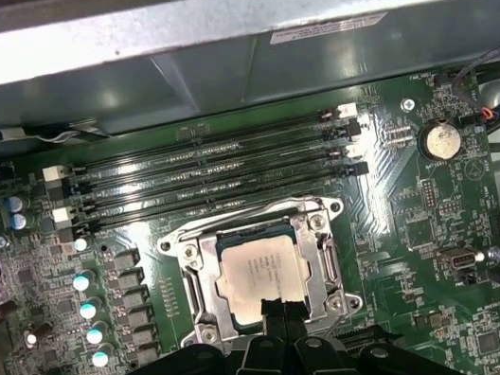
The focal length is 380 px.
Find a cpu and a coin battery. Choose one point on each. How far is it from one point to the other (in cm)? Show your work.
Cpu: pixel (260, 271), depth ≈ 20.1 cm
Coin battery: pixel (440, 140), depth ≈ 20.7 cm
Gap in the image plane ≈ 12.3 cm
Depth gap = 20.7 - 20.1 = 0.6 cm
Straight-line distance = sqrt(gap in the image plane^2 + depth gap^2) = sqrt(12.3^2 + 0.6^2) = 12.3 cm
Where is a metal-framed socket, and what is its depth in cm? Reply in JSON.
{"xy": [187, 271], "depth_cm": 20.1}
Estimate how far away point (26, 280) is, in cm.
19.8
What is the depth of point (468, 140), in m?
0.216
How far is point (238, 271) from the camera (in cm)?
20.0
